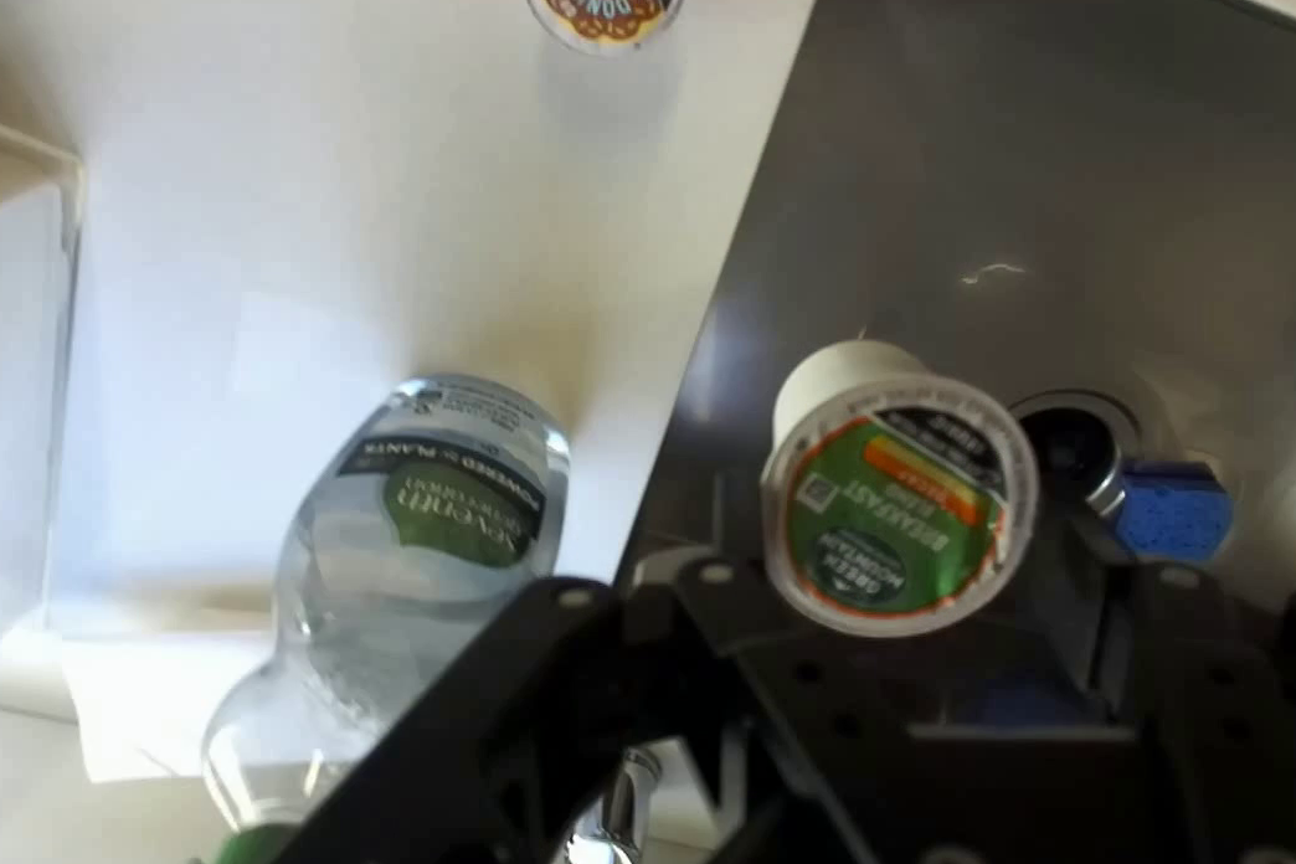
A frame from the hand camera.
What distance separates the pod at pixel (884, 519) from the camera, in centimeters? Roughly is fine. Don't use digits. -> Sixteen centimetres
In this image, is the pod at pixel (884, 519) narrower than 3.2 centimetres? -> No
